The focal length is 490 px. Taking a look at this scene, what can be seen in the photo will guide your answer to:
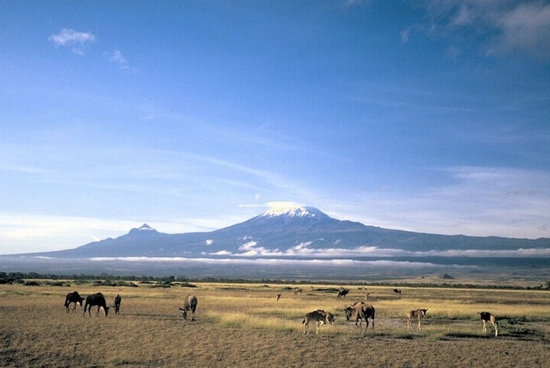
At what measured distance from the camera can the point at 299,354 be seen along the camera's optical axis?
18.2 m

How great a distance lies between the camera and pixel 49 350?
1796 centimetres

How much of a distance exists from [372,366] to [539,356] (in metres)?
7.21

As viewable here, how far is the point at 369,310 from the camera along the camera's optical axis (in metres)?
25.0

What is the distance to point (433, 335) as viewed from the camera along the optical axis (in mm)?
22875

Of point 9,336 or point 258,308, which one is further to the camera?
point 258,308

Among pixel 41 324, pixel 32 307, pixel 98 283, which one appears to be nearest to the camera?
pixel 41 324

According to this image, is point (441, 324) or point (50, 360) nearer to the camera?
point (50, 360)

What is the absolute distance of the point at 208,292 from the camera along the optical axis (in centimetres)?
5855

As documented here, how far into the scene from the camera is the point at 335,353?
60.4 feet

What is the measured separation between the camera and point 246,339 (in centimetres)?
2113

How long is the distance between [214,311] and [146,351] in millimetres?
15885

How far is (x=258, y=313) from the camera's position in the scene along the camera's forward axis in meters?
33.5

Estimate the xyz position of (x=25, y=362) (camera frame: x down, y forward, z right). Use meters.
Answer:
(5.99, 16.27, -8.38)

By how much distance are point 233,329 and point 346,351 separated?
7.38 metres

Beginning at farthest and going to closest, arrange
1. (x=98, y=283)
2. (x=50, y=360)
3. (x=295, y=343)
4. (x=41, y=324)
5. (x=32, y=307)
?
(x=98, y=283) > (x=32, y=307) > (x=41, y=324) > (x=295, y=343) > (x=50, y=360)

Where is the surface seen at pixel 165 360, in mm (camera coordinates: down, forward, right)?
(6185, 16994, -3836)

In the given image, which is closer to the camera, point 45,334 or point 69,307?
point 45,334

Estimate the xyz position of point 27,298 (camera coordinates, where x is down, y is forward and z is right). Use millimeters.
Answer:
(9591, 40446, -20681)

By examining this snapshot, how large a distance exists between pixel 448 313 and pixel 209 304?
18.9 m

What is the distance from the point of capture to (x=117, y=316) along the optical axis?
2908cm

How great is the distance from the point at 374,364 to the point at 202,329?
10224 mm

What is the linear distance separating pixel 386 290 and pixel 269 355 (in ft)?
203
